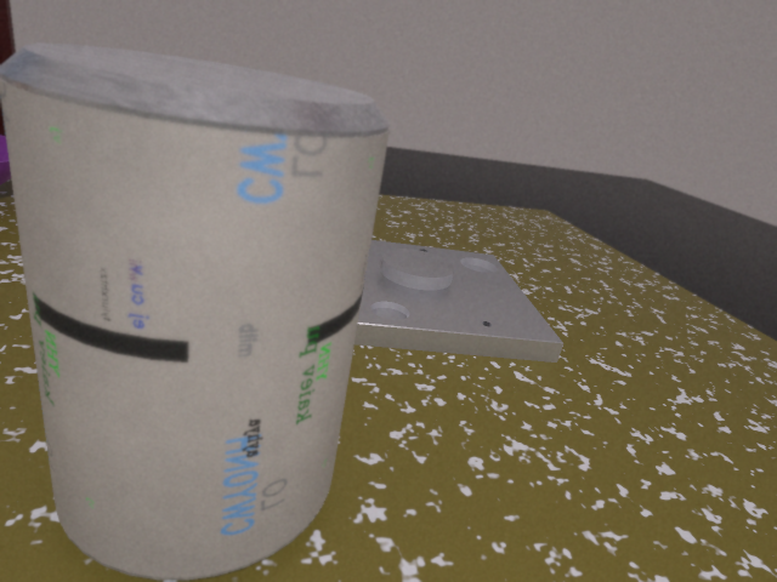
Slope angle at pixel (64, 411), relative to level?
~90 deg

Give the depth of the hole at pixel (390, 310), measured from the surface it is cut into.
~0.4 cm

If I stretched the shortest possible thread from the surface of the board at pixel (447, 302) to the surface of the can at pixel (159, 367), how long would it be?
~5.6 cm

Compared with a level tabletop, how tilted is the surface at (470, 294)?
~0 deg

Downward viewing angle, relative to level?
~24 deg

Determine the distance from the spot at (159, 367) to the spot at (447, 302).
~18.4 cm

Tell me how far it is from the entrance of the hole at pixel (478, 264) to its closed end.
~0.5 cm

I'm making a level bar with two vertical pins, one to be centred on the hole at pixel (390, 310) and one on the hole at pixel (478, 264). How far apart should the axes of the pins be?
~10.0 cm

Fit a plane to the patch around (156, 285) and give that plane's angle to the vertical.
~0 deg

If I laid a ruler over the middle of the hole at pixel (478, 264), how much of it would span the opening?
~2.3 cm

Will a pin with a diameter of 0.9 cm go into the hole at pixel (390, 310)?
Yes

